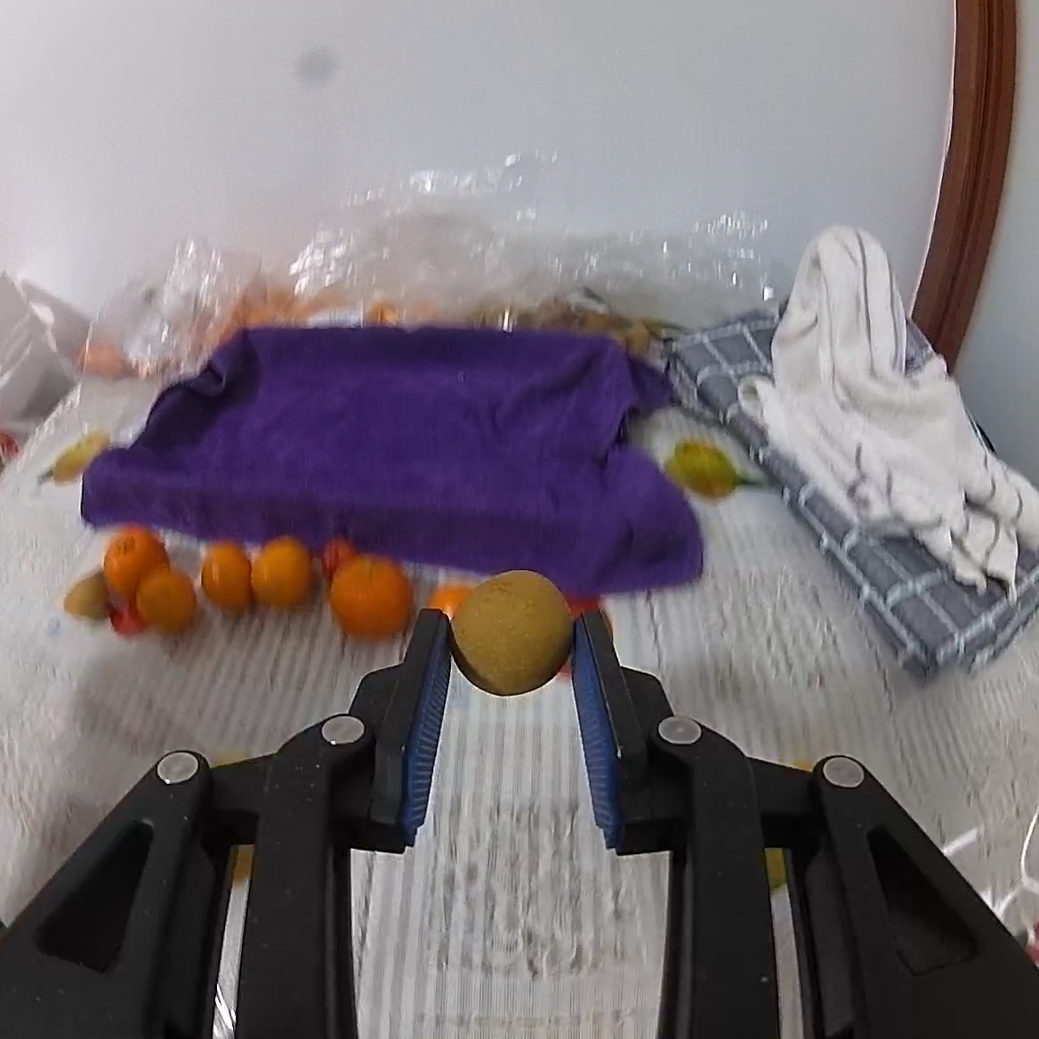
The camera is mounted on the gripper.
viewer distance to the white towel seen at (887, 438): 27 cm
distance between the white towel seen at (887, 438) and the purple towel seen at (477, 450): 26 cm
which farther the grey checked cloth or the small tan-yellow round fruit seen at (511, 627): the grey checked cloth
